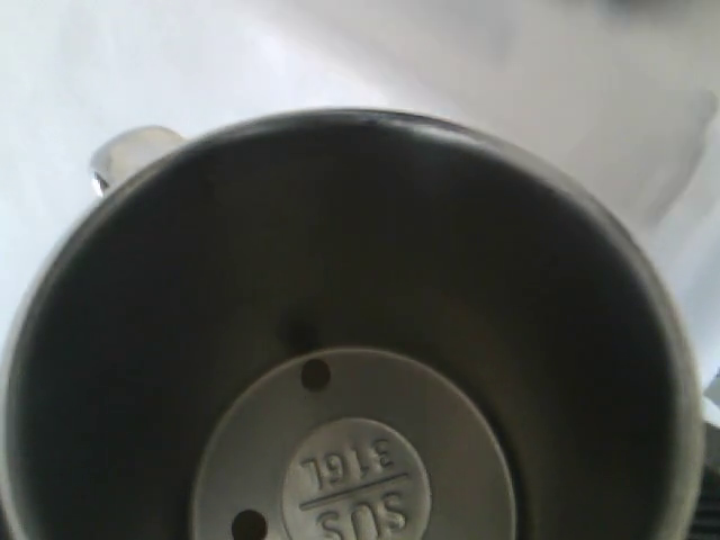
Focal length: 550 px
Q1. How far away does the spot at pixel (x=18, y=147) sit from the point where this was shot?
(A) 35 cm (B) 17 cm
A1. (A)

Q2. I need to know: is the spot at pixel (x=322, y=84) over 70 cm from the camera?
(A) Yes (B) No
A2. (B)

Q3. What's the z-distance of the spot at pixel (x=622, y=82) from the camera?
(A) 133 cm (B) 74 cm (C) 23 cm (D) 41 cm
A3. (D)

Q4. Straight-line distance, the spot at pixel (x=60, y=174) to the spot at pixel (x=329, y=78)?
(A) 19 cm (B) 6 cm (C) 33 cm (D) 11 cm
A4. (A)

